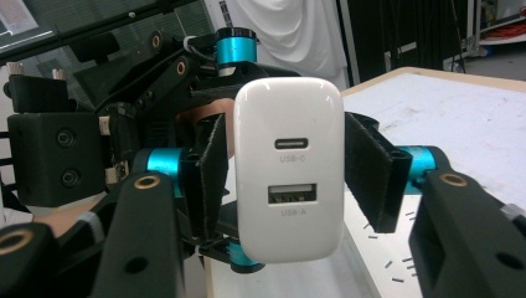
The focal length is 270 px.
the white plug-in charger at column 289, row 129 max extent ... 61 mm
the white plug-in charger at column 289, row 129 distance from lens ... 85 mm
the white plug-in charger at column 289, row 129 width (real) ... 34 mm
